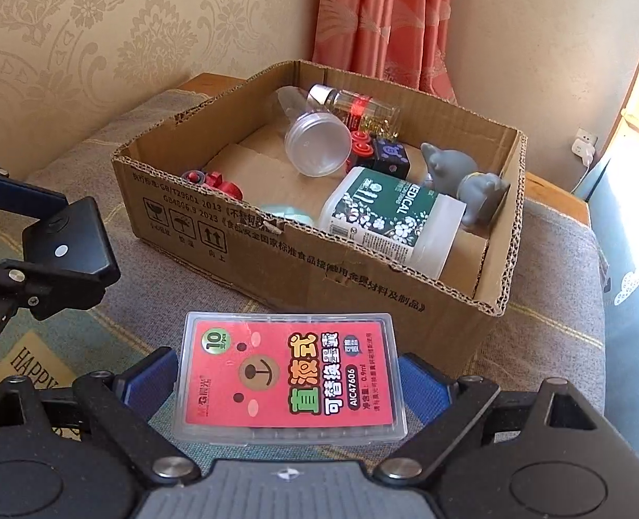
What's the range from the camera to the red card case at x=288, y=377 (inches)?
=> 5.1 inches
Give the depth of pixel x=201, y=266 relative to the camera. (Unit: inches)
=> 10.1 inches
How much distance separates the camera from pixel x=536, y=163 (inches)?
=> 51.3 inches
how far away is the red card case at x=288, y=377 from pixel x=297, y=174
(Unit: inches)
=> 8.7 inches
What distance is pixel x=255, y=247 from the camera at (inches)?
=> 8.3 inches
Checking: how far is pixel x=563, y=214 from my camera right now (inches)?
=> 14.3 inches
